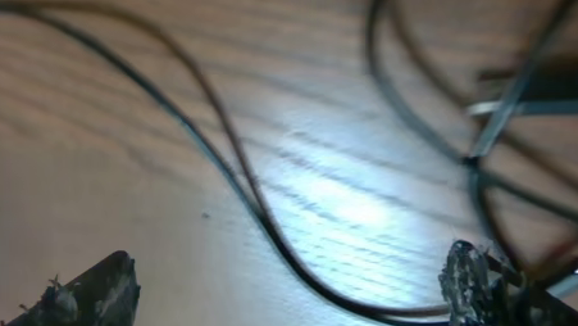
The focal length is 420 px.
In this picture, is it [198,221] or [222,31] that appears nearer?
[222,31]

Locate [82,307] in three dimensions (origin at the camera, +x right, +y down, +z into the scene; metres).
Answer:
(-0.037, 0.026, 0.074)

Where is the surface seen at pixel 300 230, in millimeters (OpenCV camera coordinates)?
(5, 31, 194)

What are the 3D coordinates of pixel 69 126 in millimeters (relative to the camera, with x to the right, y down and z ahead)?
(-117, -19, 217)

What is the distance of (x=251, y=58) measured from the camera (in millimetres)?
166

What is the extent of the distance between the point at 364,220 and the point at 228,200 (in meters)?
0.065

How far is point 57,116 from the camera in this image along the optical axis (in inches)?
8.57

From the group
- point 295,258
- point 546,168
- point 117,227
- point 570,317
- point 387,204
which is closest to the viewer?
point 570,317

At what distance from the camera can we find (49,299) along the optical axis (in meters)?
0.072

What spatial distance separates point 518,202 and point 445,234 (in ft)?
0.098

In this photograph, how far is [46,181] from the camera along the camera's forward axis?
243 mm

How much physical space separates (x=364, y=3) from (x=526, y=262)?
116 millimetres

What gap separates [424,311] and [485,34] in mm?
121

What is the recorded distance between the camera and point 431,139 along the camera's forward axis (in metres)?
0.156

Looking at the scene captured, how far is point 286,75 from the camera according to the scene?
0.165 meters

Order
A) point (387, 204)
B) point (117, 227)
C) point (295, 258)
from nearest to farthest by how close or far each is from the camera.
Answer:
point (387, 204)
point (295, 258)
point (117, 227)

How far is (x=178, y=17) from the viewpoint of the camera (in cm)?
17.0

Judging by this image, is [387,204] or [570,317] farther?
[387,204]

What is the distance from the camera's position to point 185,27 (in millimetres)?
171

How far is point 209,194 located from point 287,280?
2.27 inches

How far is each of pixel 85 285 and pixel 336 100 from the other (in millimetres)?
112

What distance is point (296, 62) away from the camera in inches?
6.34

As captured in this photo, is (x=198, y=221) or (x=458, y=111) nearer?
(x=458, y=111)
